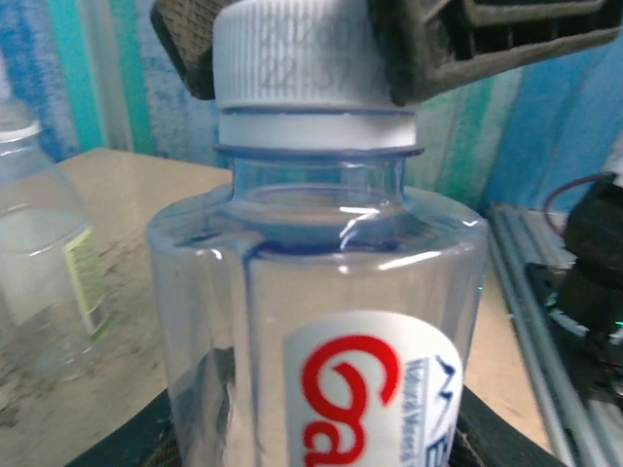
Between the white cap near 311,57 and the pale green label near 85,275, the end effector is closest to the white cap.
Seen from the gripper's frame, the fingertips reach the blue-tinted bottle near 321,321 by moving 0.001 metres right, 0.041 metres up and 0.032 metres back.
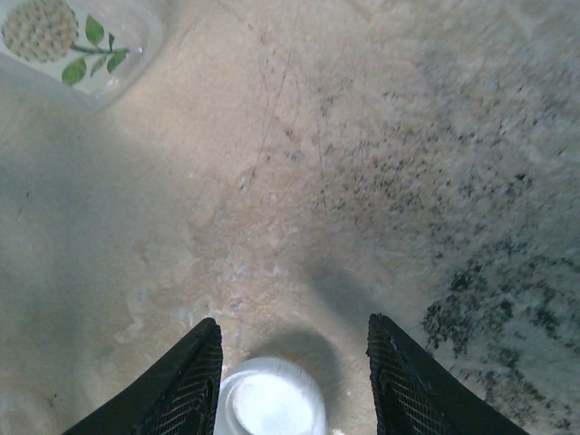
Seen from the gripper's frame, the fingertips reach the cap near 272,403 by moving 0.008 metres left, 0.046 metres down and 0.012 metres forward.
